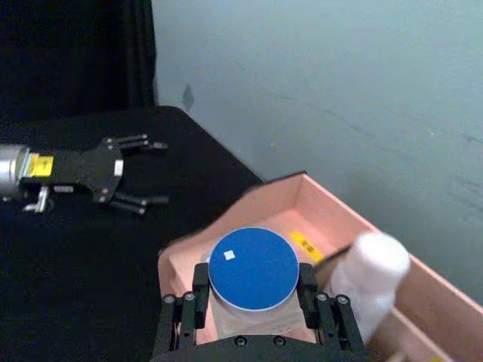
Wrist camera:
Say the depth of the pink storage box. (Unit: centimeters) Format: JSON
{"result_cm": 26.0}
